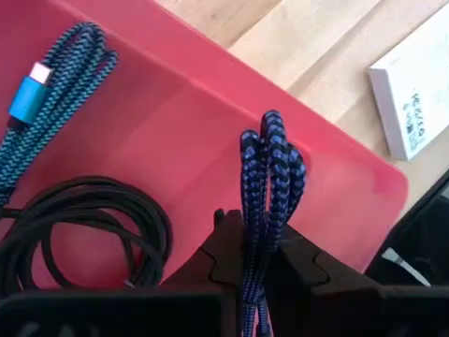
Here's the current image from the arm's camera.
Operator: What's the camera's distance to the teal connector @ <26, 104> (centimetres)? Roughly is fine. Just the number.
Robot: 12
